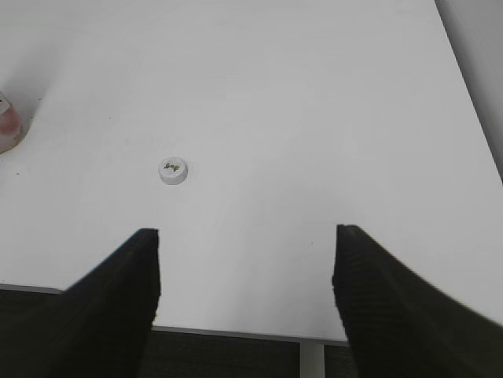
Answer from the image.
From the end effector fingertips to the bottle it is 408 mm.
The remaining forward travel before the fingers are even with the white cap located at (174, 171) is 274 mm.
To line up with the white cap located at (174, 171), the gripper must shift left.
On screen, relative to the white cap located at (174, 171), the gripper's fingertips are lower.
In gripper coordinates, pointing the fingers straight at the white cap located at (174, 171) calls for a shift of 75 mm left and 92 mm down.
